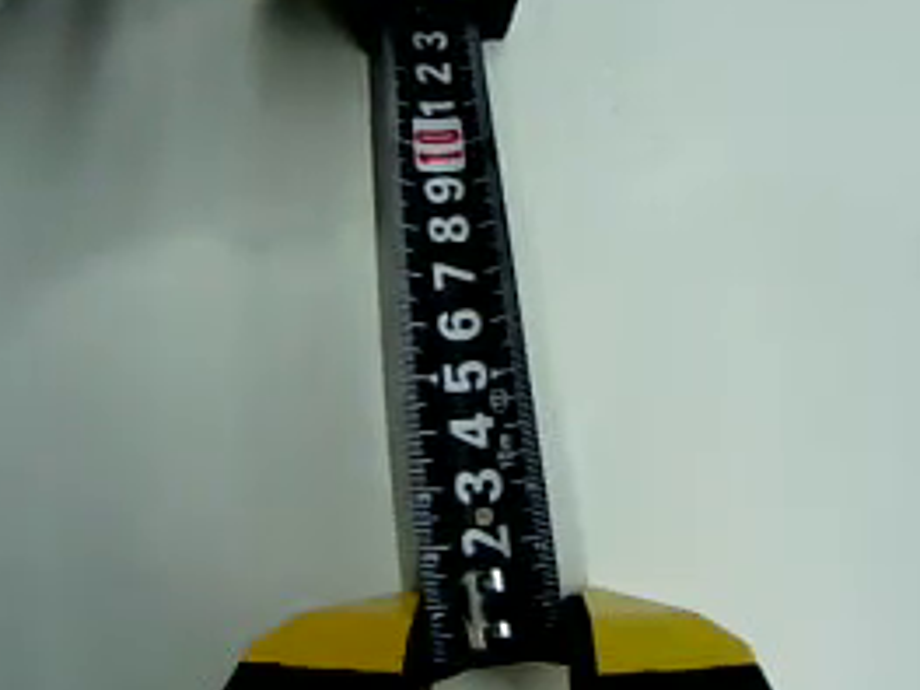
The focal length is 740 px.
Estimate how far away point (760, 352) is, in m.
0.144
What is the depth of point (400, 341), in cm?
13.2
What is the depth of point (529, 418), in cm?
12.6
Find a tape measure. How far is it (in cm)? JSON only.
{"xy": [466, 436], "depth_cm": 12.3}
